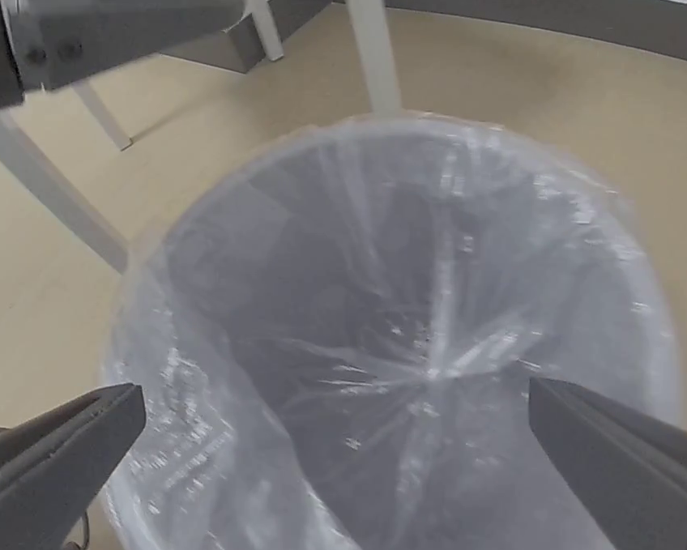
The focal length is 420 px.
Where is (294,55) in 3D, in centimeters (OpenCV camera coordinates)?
(-9.2, -40.6, 70.9)

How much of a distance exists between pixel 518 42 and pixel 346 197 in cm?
57.0

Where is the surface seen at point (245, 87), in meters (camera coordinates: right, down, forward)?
(-0.178, -0.332, 0.688)

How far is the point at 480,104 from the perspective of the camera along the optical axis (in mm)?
538

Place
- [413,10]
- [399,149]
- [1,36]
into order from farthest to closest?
1. [413,10]
2. [399,149]
3. [1,36]

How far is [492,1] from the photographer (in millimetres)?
600

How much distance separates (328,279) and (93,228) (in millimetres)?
249

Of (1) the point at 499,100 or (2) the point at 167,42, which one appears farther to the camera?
(1) the point at 499,100

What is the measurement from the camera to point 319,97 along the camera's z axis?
624 mm

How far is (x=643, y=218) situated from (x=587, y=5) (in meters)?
0.38

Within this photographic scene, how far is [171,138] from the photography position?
25.78 inches

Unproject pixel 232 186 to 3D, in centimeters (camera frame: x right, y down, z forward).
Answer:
(-5.7, -4.4, 20.9)

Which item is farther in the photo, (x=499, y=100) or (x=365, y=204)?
(x=499, y=100)

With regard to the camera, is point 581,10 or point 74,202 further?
point 581,10

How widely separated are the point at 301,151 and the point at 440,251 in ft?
0.31

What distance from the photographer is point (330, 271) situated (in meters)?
0.25

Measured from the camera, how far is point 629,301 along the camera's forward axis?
174 mm

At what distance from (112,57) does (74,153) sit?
2.560 feet

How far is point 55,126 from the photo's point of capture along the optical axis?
789 mm

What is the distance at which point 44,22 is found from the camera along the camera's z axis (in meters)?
0.08

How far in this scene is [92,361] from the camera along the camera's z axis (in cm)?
46.7

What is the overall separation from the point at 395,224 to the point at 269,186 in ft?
0.24

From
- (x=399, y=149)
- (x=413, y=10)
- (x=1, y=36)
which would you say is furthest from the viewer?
(x=413, y=10)
